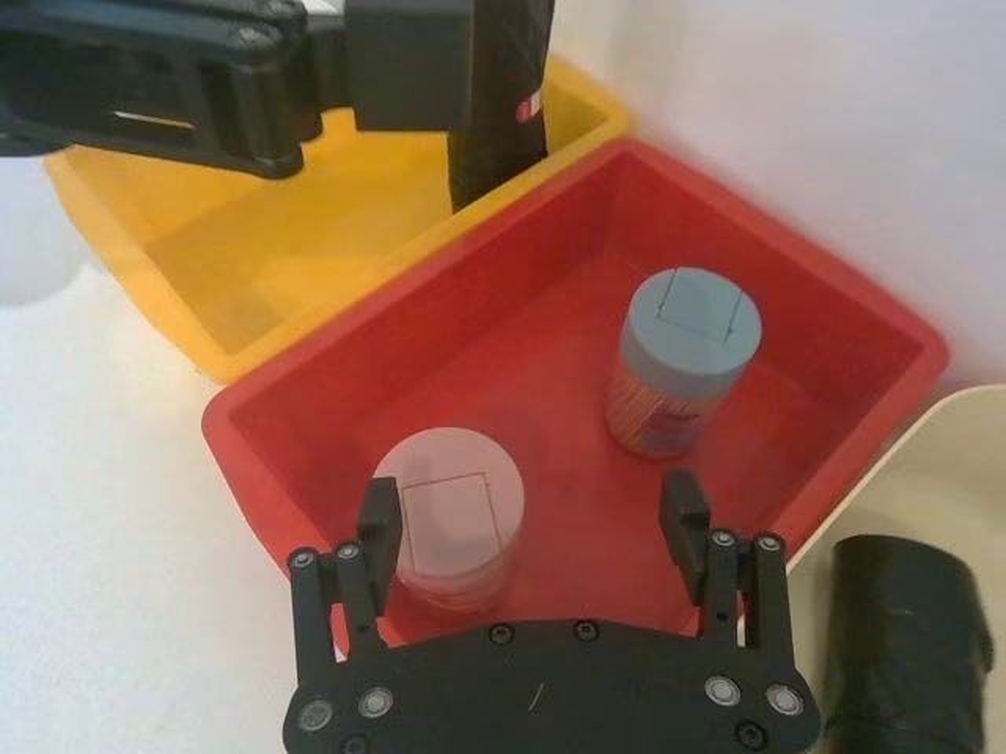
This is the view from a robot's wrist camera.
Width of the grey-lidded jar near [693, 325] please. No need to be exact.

46 millimeters

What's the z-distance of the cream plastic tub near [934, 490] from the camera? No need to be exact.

270 millimeters

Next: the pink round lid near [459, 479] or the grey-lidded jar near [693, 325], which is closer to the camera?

The pink round lid

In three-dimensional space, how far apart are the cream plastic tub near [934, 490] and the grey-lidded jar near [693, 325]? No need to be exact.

145 millimeters

